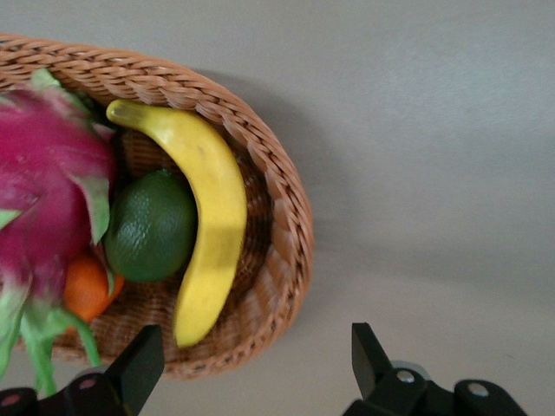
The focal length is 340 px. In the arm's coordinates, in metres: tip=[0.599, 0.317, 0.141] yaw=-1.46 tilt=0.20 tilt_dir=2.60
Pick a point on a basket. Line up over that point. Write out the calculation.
Basket: pixel (272, 279)
Where the gripper would land: (277, 261)
Offset right in the picture: about -0.004 m
Offset up in the picture: about -0.017 m
Picture right, in the arm's axes = (cos(yaw), sin(yaw)) = (cos(-1.46), sin(-1.46)) = (0.111, -0.994)
Picture up, in the arm's axes = (-sin(yaw), cos(yaw)) = (0.994, 0.111)
Move = offset right * picture right + offset up * picture up = -0.004 * (0.111, -0.994) + (-0.017) * (0.994, 0.111) = (-0.017, 0.002) m
New position = tip + move = (0.599, 0.317) + (-0.017, 0.002) = (0.582, 0.319) m
Length of the move = sqrt((-0.017)^2 + 0.002^2) = 0.017 m
Lined up before the move (within 0.02 m)? 0.017 < 0.02, so yes
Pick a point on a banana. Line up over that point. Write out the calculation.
Banana: pixel (187, 138)
Where the gripper would land: (277, 261)
Offset right in the picture: about -0.055 m
Offset up in the picture: about 0.089 m
Picture right, in the arm's axes = (cos(yaw), sin(yaw)) = (cos(-1.46), sin(-1.46)) = (0.111, -0.994)
Picture up, in the arm's axes = (-sin(yaw), cos(yaw)) = (0.994, 0.111)
Move = offset right * picture right + offset up * picture up = -0.055 * (0.111, -0.994) + 0.089 * (0.994, 0.111) = (0.082, 0.065) m
New position = tip + move = (0.599, 0.317) + (0.082, 0.065) = (0.681, 0.382) m
Length of the move = sqrt(0.082^2 + 0.065^2) = 0.105 m
Lined up before the move (within 0.02 m)? 0.105 >= 0.02, so no
